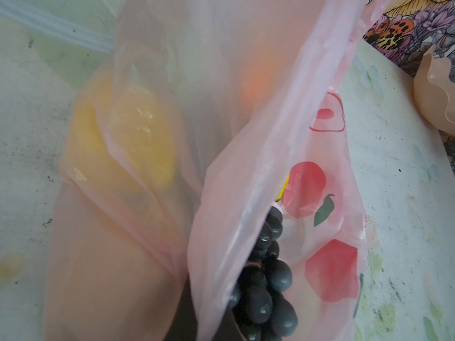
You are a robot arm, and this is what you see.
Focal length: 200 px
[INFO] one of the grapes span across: 18 mm
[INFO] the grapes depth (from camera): 123 mm
